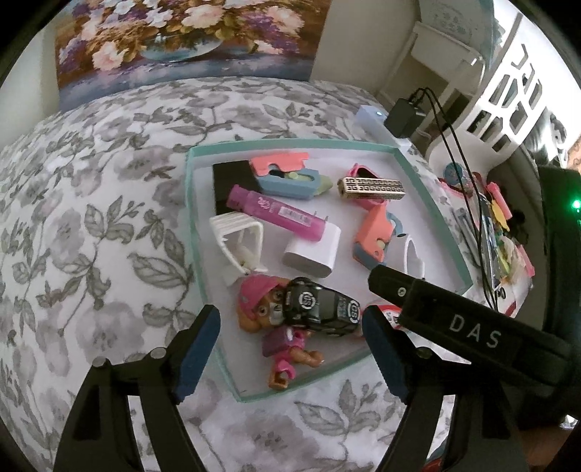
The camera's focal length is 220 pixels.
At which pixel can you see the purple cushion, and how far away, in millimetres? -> not in this picture
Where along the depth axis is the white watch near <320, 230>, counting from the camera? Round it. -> white watch not visible
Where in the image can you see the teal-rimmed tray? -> <428, 196>
